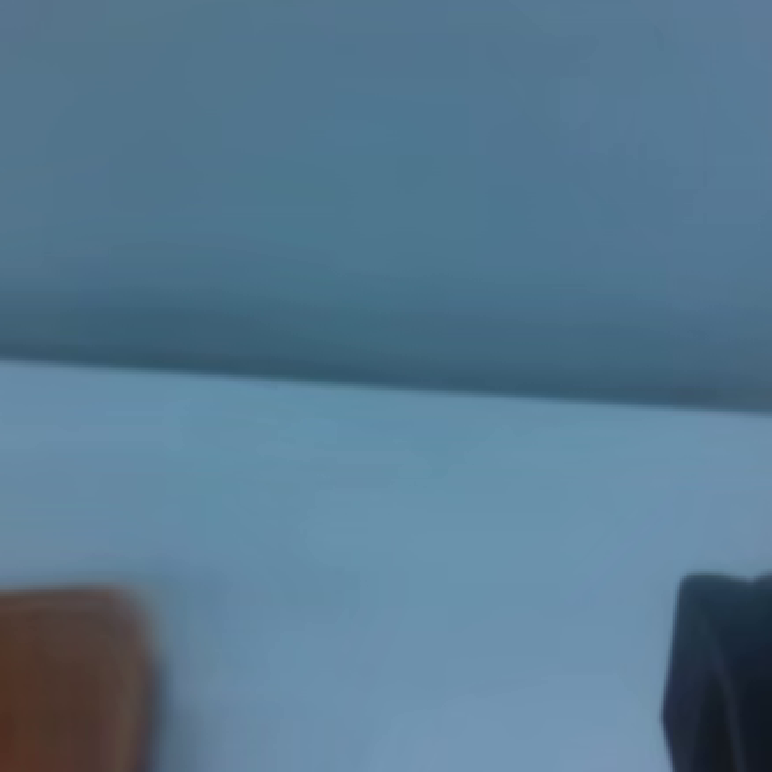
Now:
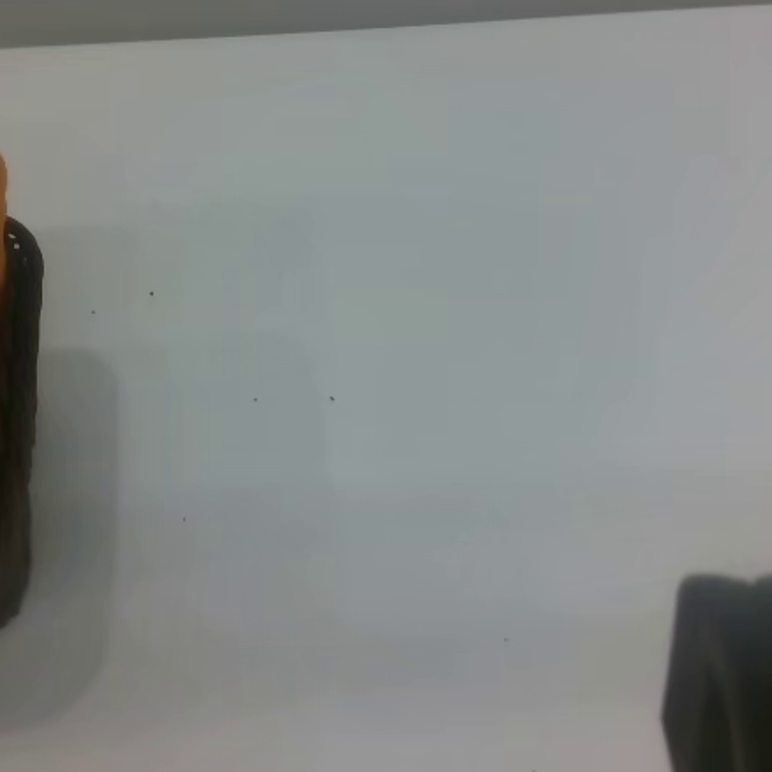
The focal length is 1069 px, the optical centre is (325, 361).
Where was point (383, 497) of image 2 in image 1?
out of view
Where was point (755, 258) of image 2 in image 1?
hidden
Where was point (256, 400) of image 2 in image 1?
out of view
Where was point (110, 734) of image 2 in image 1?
out of view
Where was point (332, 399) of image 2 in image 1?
out of view
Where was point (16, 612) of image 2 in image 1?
out of view
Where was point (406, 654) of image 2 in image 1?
out of view
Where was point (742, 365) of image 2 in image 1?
out of view
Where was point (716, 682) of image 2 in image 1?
on the gripper
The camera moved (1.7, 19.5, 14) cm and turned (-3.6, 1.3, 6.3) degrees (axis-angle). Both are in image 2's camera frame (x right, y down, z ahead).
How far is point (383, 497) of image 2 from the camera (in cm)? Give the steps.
Same point in image 1: out of view, so can't triangulate
Depth: about 44.8 cm
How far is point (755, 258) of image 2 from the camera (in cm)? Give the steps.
Same point in image 1: hidden, so can't triangulate
Depth: about 51.8 cm
